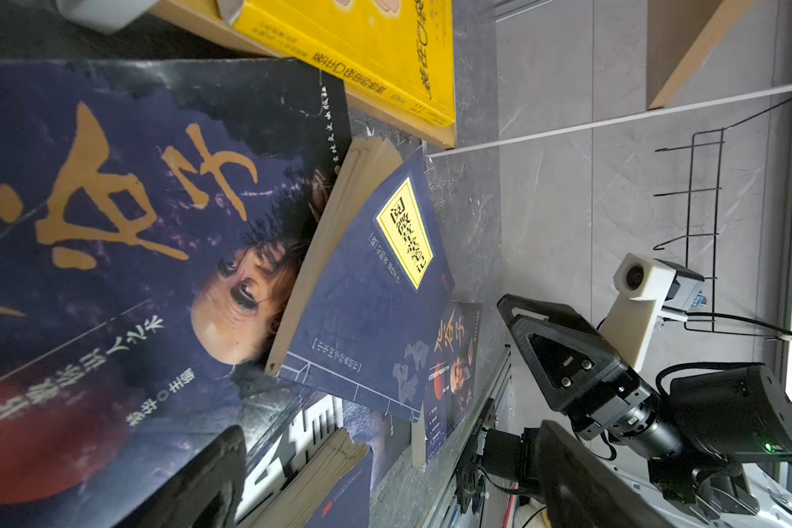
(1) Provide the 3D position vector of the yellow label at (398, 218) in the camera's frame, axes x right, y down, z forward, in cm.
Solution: (0.3, -2.9, 19.5)
